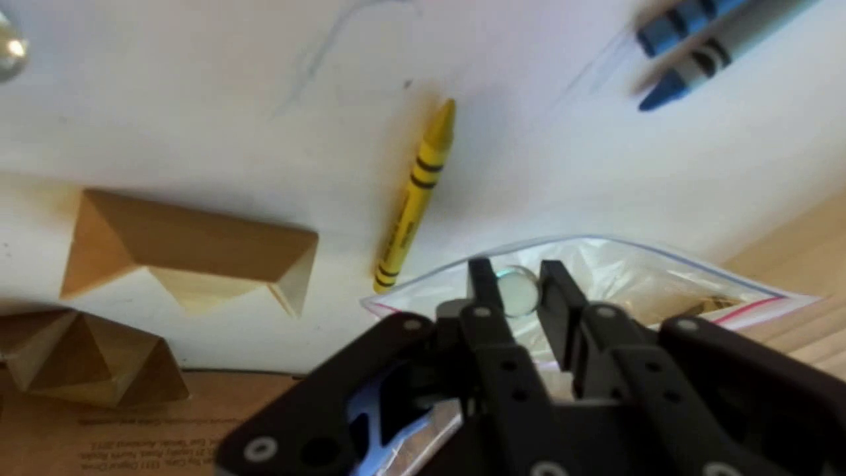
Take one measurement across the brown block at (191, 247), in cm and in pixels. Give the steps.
True span ≈ 2.7 cm
Edges: (181, 305), (199, 211)
Span in pixels = √((199 - 181)² + (305 - 211)²) = 96 px
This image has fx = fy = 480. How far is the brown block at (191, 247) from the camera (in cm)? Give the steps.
Depth = focal length × true span / span in pixels = 480 × 2.7 / 96 = 13.5 cm
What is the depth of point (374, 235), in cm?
16.4
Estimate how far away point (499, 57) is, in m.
0.118
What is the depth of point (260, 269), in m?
0.138
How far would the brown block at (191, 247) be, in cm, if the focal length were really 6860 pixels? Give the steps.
Depth = focal length × true span / span in pixels = 6860 × 2.7 / 96 = 192.9 cm
